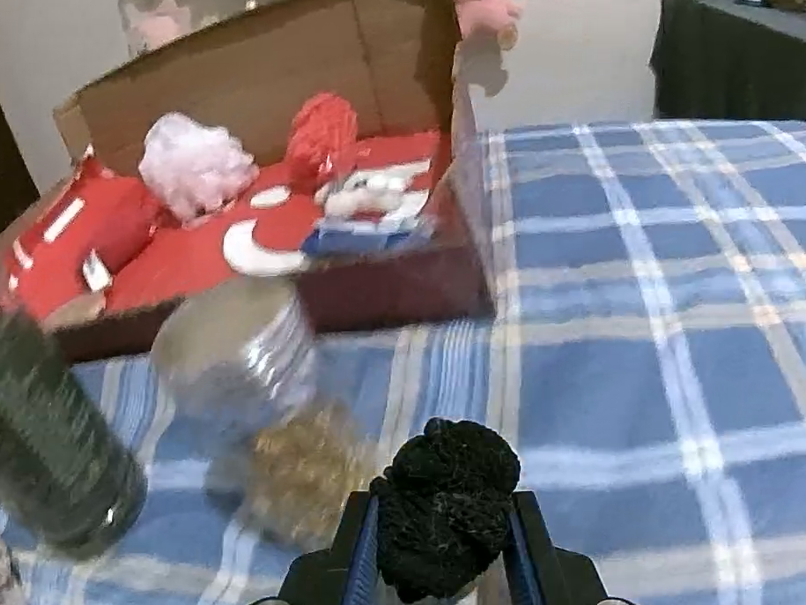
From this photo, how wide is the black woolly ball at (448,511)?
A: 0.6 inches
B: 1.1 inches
B: 1.1 inches
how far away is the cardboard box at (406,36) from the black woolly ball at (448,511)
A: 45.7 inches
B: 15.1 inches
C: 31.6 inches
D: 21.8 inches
B: 15.1 inches
